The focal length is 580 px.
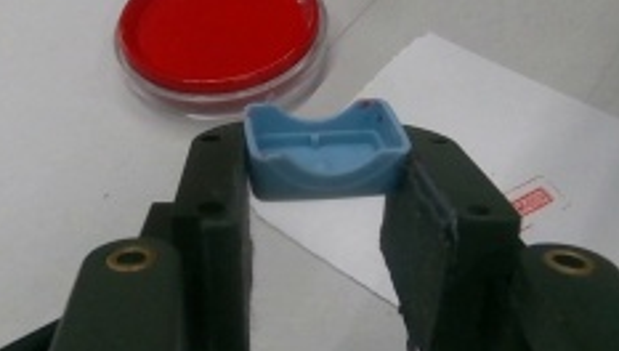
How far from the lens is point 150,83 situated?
203mm

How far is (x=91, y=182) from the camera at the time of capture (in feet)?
0.631

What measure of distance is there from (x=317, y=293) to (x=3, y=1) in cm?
19.8

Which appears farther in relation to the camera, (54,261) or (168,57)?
(168,57)

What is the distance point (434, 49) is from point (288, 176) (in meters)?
0.158

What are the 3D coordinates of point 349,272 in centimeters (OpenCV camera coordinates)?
(1.2, 2.9, 16.9)

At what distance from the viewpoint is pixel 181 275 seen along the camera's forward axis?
0.071 meters

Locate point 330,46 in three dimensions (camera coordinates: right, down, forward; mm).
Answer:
(8, -50, 231)

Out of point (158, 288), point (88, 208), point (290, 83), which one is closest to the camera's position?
point (158, 288)

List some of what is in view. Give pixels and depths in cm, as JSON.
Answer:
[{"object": "small blue cap", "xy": [325, 152], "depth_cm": 8.7}]

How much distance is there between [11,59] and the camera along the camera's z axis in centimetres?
23.1

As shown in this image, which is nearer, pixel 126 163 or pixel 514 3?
pixel 126 163

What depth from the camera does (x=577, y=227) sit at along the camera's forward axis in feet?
0.583

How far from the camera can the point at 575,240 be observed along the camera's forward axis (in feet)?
0.574

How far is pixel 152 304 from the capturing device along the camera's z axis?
0.064 metres

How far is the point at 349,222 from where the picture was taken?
0.180 meters

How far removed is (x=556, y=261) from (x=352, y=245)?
10.6 centimetres

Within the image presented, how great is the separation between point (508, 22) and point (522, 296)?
0.629ft
